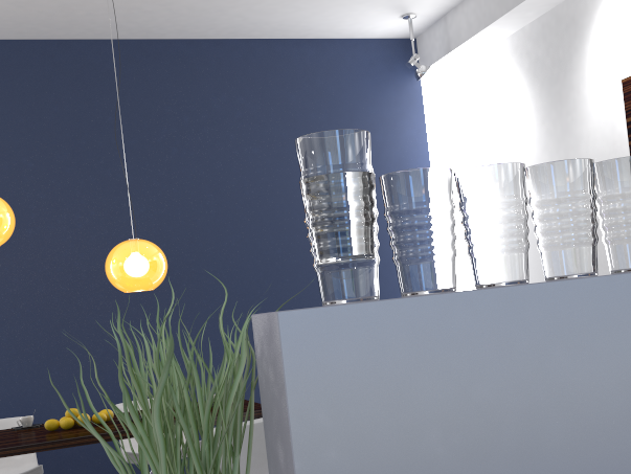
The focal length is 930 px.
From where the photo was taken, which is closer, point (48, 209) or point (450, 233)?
point (450, 233)

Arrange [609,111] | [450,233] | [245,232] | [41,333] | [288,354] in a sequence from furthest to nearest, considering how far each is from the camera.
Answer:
[245,232], [41,333], [609,111], [450,233], [288,354]

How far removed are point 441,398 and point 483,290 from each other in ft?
0.36

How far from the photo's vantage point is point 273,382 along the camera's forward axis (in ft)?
2.73

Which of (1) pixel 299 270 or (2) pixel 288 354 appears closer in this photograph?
(2) pixel 288 354

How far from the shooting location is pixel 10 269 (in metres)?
6.83

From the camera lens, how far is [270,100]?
7528mm

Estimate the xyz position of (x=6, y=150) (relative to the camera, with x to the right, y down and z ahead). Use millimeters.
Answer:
(-2217, -618, 6916)

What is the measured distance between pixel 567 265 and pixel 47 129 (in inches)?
257

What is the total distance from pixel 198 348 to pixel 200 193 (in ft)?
3.95

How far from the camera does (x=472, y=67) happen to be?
7.66 m

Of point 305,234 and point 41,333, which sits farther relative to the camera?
point 305,234

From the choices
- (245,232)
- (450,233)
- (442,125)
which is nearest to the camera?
(450,233)

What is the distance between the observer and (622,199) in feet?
3.10

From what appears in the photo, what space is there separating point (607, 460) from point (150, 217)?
21.2 ft

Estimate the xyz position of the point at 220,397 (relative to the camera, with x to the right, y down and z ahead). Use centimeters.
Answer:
(-10, 17, 99)

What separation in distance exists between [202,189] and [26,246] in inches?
53.3

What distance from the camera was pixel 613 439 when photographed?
88cm

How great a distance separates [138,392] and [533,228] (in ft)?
20.4

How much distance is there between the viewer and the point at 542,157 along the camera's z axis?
6.71m

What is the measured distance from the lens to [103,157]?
7108 millimetres

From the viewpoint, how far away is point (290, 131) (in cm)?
755

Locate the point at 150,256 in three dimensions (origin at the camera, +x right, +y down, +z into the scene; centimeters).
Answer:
(-95, 12, 545)
